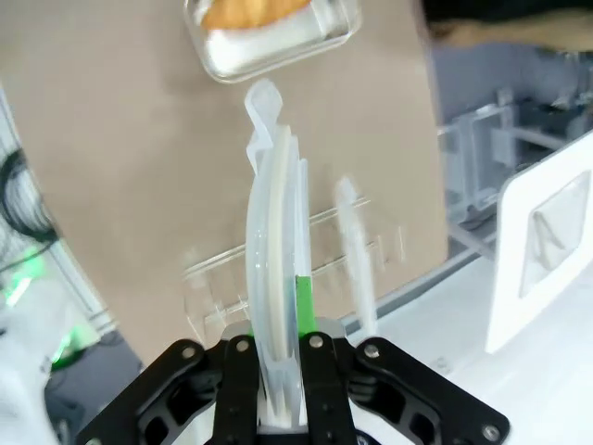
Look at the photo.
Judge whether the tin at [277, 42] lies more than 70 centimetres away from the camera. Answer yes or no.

No.

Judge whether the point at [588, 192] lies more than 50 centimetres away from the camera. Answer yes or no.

Yes.

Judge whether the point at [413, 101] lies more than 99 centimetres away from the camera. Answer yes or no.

No.

